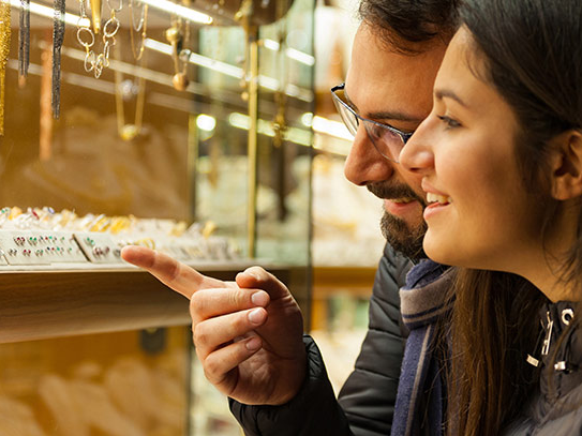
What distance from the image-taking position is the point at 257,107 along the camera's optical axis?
1.60 m

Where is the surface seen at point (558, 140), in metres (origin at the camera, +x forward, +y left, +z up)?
(0.80, -0.22, 0.06)

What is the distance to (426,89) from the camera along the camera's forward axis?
43.1 inches

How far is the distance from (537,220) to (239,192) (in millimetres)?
863

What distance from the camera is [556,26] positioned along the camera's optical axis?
78 cm

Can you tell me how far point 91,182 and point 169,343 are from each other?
1.03ft

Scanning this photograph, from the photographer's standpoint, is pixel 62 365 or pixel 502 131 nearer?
pixel 502 131

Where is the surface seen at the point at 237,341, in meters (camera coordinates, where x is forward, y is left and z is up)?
(1.04, 0.05, -0.13)

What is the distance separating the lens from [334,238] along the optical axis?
8.09ft

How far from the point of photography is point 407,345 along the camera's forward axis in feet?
3.85

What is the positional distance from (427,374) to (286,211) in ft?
2.01

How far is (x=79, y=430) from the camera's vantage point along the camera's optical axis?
139 cm

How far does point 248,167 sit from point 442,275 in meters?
0.58

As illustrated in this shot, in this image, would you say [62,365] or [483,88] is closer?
[483,88]

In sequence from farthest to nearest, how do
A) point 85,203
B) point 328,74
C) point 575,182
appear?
point 328,74
point 85,203
point 575,182

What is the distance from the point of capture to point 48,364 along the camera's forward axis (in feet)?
4.20

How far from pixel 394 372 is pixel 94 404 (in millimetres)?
440

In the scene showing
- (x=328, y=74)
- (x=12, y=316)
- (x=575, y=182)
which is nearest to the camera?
(x=575, y=182)

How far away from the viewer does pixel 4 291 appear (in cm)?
100

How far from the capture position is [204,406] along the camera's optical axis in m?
1.67

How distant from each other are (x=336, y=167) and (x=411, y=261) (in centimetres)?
113

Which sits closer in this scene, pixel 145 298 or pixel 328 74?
pixel 145 298

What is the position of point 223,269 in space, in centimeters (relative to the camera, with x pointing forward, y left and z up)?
(143, 10, -7)
